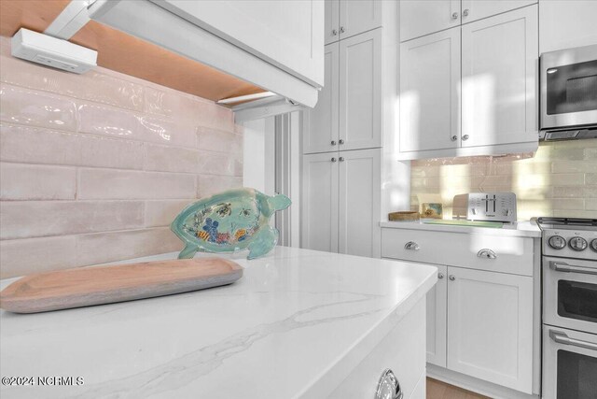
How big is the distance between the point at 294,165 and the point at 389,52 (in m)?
1.07

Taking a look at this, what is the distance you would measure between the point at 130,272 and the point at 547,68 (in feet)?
7.26

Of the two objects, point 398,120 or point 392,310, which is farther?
point 398,120

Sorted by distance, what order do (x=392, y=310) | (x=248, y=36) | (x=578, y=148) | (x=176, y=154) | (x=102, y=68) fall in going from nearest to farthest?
1. (x=392, y=310)
2. (x=248, y=36)
3. (x=102, y=68)
4. (x=176, y=154)
5. (x=578, y=148)

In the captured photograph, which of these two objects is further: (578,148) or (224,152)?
(578,148)

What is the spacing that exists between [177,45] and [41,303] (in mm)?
442

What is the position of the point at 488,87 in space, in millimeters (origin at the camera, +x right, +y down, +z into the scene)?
(1198, -706, 1884)

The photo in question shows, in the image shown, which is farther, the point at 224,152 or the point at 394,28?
the point at 394,28

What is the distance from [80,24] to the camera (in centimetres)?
55

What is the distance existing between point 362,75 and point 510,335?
1865mm

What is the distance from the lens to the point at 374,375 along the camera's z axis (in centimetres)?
48

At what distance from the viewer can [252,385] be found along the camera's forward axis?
0.28m

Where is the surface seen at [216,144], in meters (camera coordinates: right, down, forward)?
(-0.28, -0.19, 1.04)

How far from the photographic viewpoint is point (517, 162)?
6.82 feet

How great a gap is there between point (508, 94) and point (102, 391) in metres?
2.28

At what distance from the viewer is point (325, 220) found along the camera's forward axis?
92.7 inches

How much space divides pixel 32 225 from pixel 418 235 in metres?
1.86

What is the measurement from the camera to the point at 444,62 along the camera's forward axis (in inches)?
80.0

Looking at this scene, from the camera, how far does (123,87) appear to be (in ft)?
2.60

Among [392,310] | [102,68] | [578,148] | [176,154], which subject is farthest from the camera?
[578,148]

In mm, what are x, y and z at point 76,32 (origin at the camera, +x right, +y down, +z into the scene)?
(-431, -325, 580)

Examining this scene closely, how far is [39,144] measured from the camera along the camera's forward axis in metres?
0.66

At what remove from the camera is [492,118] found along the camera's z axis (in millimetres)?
1870
